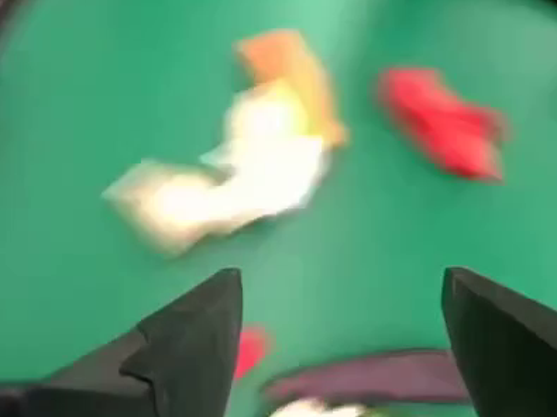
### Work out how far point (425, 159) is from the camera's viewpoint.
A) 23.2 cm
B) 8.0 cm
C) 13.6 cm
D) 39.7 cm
D

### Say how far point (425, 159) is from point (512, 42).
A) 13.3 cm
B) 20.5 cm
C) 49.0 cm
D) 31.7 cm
B

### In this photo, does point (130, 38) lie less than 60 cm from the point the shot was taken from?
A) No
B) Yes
B

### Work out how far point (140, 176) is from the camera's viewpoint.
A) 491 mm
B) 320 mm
B

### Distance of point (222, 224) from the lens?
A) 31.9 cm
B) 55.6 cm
A

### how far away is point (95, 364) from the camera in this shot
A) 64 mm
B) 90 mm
A

